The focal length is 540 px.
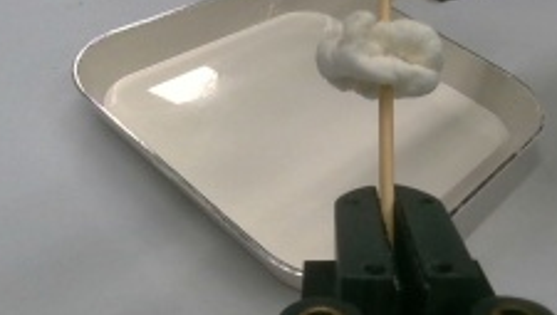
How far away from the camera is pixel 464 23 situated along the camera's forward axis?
0.307 meters

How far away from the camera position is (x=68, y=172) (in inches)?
7.74

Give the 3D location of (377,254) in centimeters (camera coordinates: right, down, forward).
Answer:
(1.6, 1.5, 8.3)

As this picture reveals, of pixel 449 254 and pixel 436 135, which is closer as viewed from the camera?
pixel 449 254

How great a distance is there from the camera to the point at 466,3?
1.071ft

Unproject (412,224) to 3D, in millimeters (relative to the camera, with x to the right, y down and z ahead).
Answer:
(23, 11, 89)

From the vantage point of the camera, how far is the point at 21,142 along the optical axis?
0.206m

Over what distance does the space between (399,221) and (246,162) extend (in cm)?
11.6

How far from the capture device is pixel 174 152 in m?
0.206

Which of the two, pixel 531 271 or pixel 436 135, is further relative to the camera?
pixel 436 135

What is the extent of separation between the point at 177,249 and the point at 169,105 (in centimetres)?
7.1

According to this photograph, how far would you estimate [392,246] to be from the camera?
3.73 inches

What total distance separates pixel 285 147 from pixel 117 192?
6.4 centimetres

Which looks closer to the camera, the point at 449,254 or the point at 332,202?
the point at 449,254

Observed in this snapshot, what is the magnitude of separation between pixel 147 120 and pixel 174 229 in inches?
2.18

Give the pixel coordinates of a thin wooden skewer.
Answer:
[384, 145]

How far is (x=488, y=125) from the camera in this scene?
0.235 m

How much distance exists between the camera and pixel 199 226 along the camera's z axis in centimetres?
18.3
